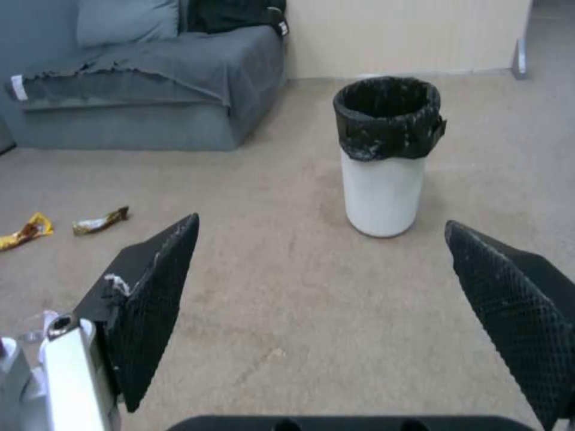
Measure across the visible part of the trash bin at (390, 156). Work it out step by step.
True size ≈ 20.6 cm
Edge pixels: (341, 162), (430, 152)
Size in pixels = √((430 - 341)² + (162 - 152)²) = 90 px
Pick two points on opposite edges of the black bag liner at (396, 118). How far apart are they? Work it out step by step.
True size ≈ 22.4 cm
Edge pixels: (337, 121), (440, 116)
Size in pixels = √((440 - 337)² + (121 - 116)²) = 103 px
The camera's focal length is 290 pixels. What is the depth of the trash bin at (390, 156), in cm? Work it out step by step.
Depth = focal length · true size / size in pixels = 290 · 20.6 / 90 = 66.4 cm
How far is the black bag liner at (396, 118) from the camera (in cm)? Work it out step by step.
Depth = focal length · true size / size in pixels = 290 · 22.4 / 103 = 63.1 cm
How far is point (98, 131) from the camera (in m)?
1.427
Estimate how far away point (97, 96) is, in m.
1.303
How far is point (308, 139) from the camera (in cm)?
121.4
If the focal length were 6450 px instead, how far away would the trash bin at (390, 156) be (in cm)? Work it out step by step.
Depth = focal length · true size / size in pixels = 6450 · 20.6 / 90 = 1476.3 cm
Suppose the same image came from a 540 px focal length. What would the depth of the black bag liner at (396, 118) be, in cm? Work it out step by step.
Depth = focal length · true size / size in pixels = 540 · 22.4 / 103 = 117.4 cm
